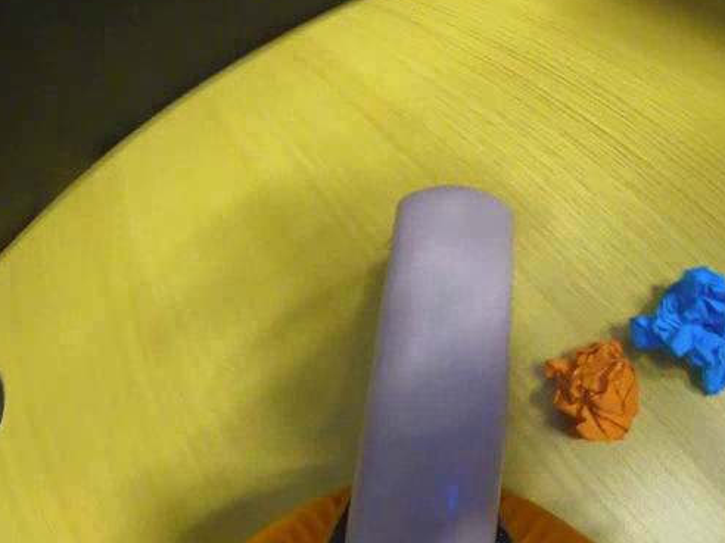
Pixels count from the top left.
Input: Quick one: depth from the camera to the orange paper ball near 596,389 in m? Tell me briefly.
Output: The depth is 0.146 metres.
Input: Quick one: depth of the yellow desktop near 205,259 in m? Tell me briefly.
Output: The depth is 0.244 metres.
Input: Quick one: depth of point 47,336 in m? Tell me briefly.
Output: The depth is 0.268 metres.
